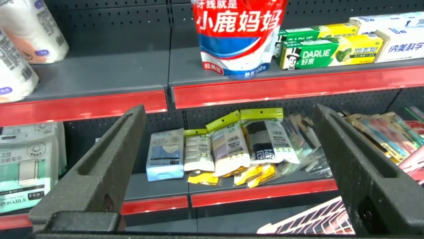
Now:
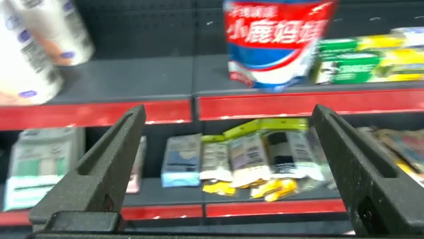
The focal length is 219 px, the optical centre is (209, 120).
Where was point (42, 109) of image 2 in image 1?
[18, 106]
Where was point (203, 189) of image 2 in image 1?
[188, 180]
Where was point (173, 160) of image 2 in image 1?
[157, 155]
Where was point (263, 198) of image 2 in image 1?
[245, 184]
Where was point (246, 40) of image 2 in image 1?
[214, 30]
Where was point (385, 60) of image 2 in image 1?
[342, 45]
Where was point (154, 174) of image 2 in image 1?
[139, 169]
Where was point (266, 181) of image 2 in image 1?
[247, 168]
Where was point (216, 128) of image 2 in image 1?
[198, 121]
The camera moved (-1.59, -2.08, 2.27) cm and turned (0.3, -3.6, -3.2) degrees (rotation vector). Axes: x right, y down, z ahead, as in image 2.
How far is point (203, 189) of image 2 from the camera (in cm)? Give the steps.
Same point in image 1: (188, 180)
Lens distortion: small
Corrected for the turn = (188, 180) rotated by (-0.3, 3.6, 3.2) degrees = (198, 180)
Shift in y = 180 - 189 = -9 px, too small to triangulate
Depth ≈ 69.1 cm
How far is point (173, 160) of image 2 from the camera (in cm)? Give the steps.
Same point in image 1: (157, 155)
Lens distortion: small
Corrected for the turn = (157, 155) rotated by (-0.3, 3.6, 3.2) degrees = (169, 153)
Shift in y = 153 - 160 = -7 px, too small to triangulate
Depth ≈ 71.7 cm
